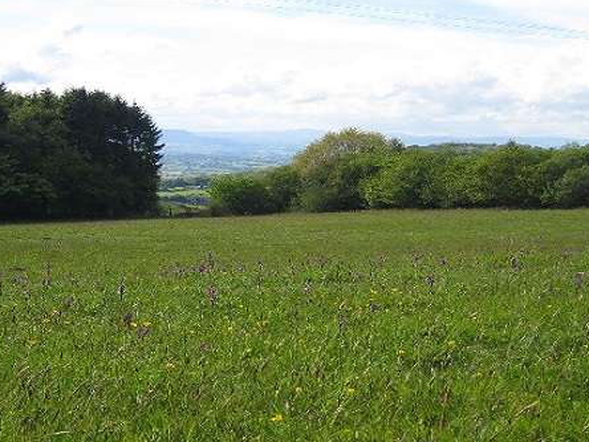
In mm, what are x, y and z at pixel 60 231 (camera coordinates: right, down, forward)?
(-14634, 666, 47633)

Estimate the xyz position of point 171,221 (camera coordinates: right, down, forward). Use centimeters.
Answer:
(-1057, 0, 6598)

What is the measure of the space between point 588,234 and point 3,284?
3263 centimetres

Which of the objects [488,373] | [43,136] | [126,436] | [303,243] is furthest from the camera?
[43,136]

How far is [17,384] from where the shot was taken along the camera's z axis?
6.08 metres

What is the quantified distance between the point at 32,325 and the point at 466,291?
21.5 feet

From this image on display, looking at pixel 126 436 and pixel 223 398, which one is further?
pixel 223 398

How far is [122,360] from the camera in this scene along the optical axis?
23.6 feet

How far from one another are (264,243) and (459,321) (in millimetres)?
27505

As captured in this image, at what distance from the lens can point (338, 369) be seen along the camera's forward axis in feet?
23.8

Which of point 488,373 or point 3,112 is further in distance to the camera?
point 3,112

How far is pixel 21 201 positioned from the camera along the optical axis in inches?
2753

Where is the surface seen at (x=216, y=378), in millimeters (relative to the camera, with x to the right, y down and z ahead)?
(-680, 1382, 6730)

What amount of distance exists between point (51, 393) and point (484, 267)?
12679 mm

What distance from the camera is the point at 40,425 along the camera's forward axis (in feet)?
17.0

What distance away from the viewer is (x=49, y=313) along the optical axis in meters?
9.99

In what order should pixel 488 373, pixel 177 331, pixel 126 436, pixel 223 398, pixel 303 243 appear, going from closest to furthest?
1. pixel 126 436
2. pixel 223 398
3. pixel 488 373
4. pixel 177 331
5. pixel 303 243

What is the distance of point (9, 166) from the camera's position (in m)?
68.6

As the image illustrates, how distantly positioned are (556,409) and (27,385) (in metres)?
4.28

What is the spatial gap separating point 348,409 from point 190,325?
3.55 metres

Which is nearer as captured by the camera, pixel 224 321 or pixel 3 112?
pixel 224 321

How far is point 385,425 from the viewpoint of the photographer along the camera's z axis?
5.77 meters

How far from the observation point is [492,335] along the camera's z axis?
8.89 meters
